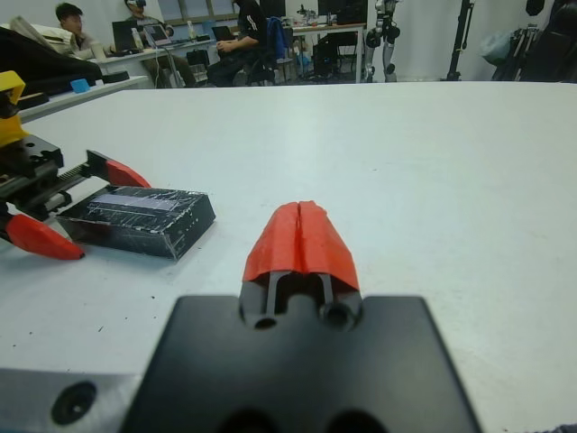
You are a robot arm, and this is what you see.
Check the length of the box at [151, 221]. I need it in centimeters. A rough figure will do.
12 centimeters.
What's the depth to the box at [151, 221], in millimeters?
196 millimeters.
